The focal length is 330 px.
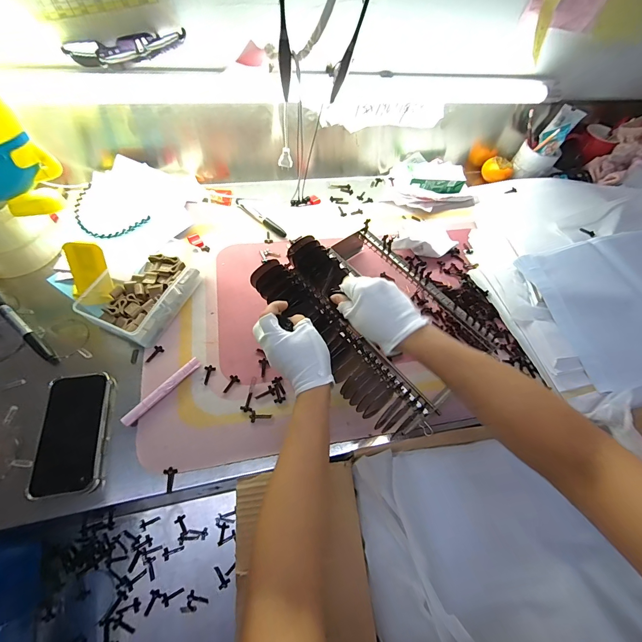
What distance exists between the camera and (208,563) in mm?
499

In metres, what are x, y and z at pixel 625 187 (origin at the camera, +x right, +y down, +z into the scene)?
(0.725, -0.318, 0.782)

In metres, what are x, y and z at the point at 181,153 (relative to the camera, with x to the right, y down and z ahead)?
(-0.302, -0.362, 0.709)

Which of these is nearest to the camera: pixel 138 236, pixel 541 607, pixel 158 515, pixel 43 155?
pixel 541 607

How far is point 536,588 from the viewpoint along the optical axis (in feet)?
1.393

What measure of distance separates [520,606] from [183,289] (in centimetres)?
64.0

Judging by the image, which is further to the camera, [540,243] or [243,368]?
[540,243]

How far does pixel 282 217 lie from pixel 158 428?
0.454 metres

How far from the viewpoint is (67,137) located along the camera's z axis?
0.696 meters

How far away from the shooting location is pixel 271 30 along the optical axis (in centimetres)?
52.1

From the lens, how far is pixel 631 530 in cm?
25.7

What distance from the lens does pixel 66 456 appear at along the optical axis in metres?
0.443

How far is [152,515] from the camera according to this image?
1.707 ft

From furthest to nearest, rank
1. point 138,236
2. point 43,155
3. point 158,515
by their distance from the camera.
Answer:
point 138,236 → point 158,515 → point 43,155

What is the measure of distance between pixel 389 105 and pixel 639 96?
2.132 feet

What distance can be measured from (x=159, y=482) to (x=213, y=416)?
101 millimetres

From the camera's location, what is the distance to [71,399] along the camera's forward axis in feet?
1.529

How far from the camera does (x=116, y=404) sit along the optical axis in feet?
1.533

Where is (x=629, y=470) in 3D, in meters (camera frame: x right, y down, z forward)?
(0.253, 0.123, 0.269)

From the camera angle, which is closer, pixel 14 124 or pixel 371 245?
pixel 14 124

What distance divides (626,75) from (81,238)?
1220 millimetres

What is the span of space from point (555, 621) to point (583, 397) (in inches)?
12.03

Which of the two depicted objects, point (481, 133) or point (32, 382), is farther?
point (481, 133)
